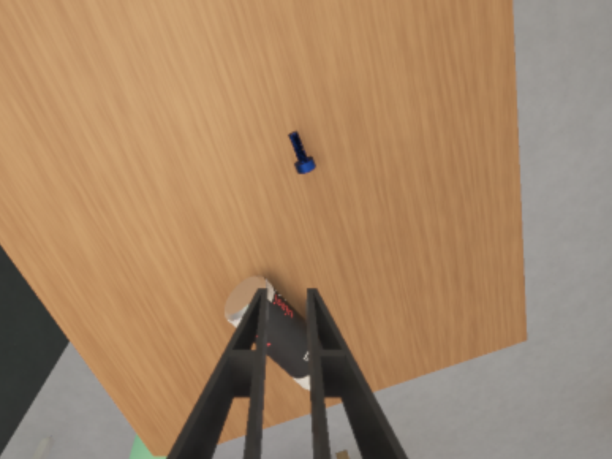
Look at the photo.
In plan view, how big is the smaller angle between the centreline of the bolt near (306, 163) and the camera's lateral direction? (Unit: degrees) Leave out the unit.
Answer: 70
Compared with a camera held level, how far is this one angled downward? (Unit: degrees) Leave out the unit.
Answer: 62
